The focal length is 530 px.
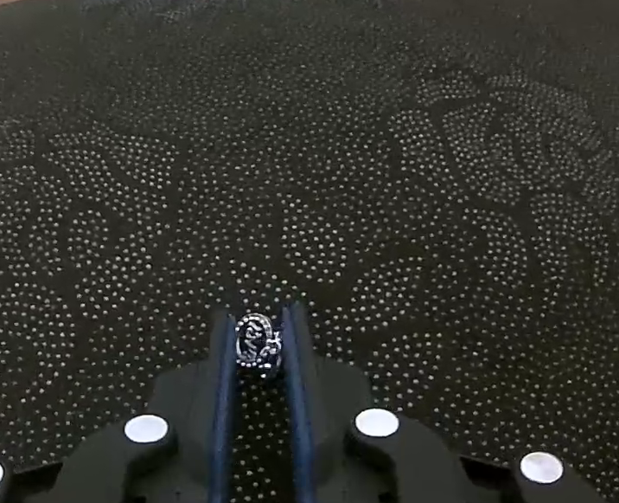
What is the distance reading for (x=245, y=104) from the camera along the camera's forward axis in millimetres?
180

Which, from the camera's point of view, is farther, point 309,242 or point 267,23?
point 267,23

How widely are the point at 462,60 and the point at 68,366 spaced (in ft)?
0.599

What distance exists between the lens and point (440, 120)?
0.594 feet

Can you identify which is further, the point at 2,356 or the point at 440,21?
the point at 440,21

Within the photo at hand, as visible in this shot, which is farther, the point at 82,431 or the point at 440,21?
the point at 440,21

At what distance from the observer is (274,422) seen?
122 mm

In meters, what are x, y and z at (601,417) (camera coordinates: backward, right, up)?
(-0.124, 0.080, -0.046)

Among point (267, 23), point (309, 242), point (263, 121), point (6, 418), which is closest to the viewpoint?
point (6, 418)

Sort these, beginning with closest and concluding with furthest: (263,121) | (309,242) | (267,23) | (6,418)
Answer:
(6,418) → (309,242) → (263,121) → (267,23)

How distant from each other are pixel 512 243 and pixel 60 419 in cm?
13.4

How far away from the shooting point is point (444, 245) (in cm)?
15.2

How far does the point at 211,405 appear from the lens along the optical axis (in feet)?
0.278

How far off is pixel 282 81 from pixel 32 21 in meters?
0.130

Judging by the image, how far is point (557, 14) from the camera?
23.4 centimetres

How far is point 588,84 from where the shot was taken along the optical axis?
20.1 cm

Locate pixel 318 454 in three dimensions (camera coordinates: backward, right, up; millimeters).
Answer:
(-74, 2, -30)

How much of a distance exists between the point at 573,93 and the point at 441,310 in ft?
0.405

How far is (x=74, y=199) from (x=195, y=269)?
0.155 ft

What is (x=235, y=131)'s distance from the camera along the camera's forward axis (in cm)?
17.3

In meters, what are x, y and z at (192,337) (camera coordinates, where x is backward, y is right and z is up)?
(-0.132, -0.029, -0.022)

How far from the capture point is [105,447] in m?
0.068

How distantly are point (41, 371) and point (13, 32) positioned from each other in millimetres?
170
